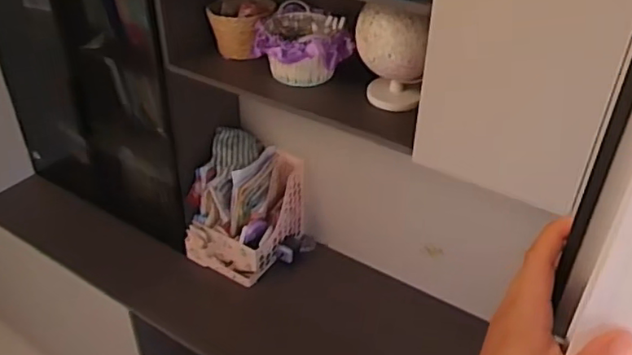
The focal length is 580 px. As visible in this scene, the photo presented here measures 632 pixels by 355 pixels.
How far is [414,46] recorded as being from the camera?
1.165 m

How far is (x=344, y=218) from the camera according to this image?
78.50 inches

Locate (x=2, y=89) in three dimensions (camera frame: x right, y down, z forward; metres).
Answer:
(-1.089, -0.304, 2.007)

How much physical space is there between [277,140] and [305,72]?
0.500m

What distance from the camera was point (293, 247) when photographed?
5.976ft

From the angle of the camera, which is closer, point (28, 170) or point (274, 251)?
point (274, 251)

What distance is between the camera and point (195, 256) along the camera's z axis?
6.094 ft

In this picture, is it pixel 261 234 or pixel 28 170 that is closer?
pixel 261 234

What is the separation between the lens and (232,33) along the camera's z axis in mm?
1423

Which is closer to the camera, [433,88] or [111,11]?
[433,88]

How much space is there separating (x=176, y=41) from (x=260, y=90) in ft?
0.826

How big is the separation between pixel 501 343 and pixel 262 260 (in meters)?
1.465

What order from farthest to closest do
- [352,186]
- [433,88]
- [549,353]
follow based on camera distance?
1. [352,186]
2. [433,88]
3. [549,353]

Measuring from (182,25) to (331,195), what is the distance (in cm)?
74.0

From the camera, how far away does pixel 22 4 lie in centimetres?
182.2

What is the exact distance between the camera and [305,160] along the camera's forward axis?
71.66 inches

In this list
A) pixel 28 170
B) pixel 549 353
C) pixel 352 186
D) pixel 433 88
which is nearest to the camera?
pixel 549 353

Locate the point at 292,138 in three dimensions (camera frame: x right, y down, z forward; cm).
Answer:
(-7.1, -11.9, 178.1)

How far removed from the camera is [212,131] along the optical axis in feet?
5.697

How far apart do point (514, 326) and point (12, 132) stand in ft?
7.285

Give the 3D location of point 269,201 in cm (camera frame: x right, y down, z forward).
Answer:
(-14.0, 7.3, 176.1)

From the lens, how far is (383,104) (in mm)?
1344

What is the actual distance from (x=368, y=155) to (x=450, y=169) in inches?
27.21
